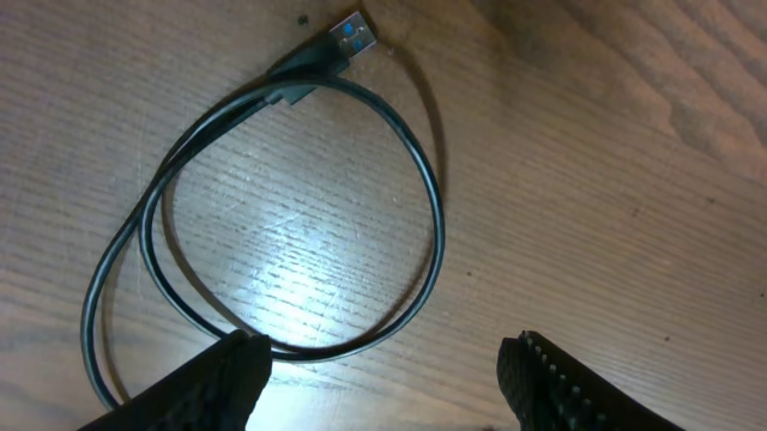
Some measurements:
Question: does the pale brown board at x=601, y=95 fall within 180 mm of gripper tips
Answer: Yes.

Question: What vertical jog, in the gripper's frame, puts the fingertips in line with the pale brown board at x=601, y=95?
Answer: Up: 47 mm.

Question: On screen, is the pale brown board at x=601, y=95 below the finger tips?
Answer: No.

